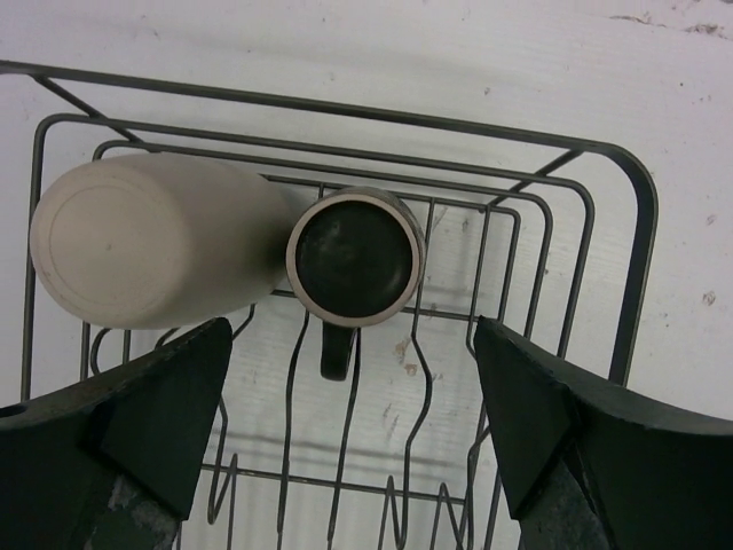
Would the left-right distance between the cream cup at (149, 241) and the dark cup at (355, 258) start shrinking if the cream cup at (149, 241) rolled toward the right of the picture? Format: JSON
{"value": "yes"}

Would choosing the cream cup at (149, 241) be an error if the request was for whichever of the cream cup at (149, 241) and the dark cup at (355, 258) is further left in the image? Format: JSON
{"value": "no"}

